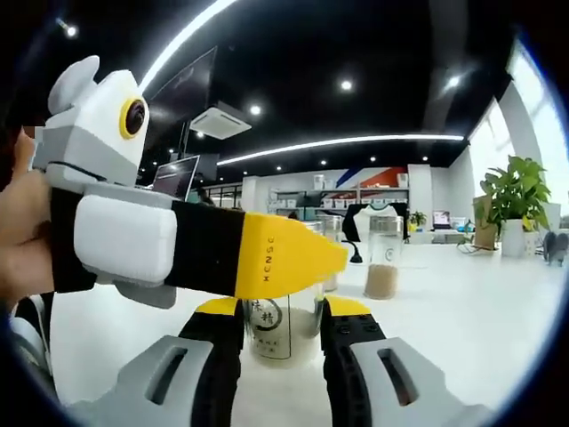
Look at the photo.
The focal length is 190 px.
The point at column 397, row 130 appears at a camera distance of 325.3 cm.
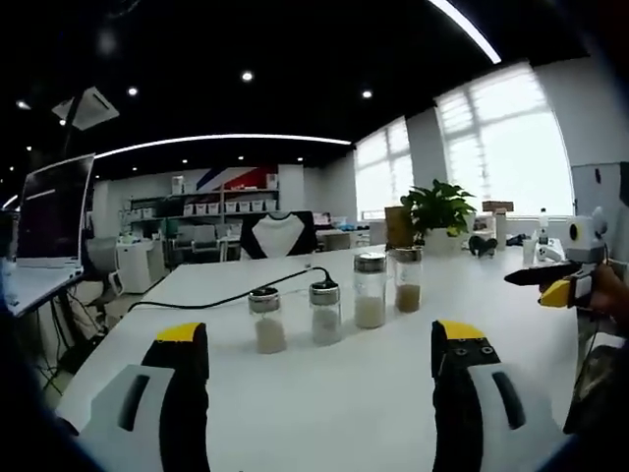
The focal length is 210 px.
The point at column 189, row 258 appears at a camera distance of 372.5 cm.
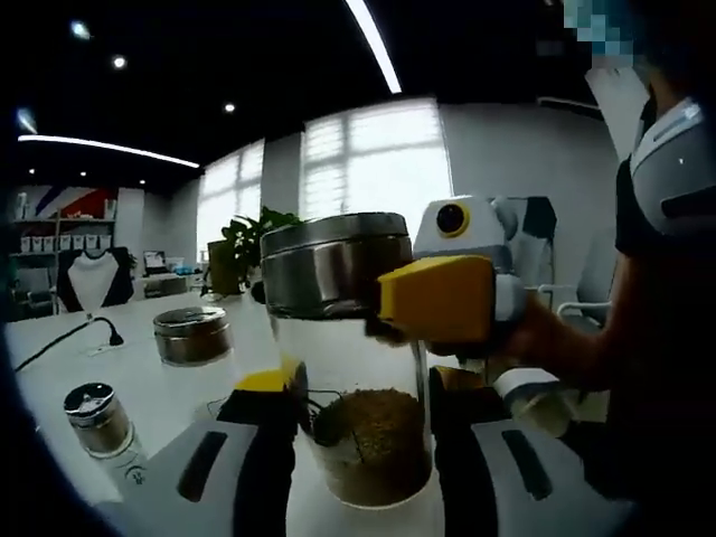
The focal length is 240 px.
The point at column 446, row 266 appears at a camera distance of 5.8 cm.
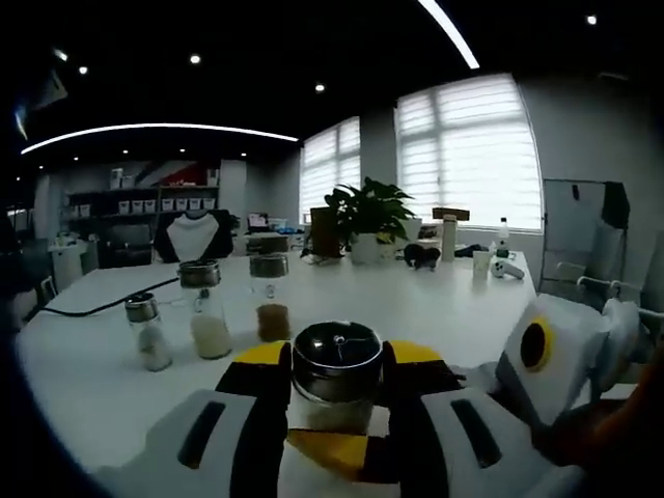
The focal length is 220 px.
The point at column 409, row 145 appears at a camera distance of 241.2 cm.
